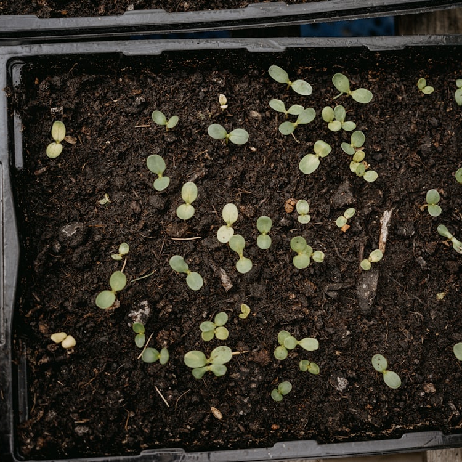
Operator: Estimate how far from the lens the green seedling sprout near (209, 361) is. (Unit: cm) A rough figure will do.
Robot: Approx. 38 cm.
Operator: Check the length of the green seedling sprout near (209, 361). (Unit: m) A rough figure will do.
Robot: Approx. 0.03 m.
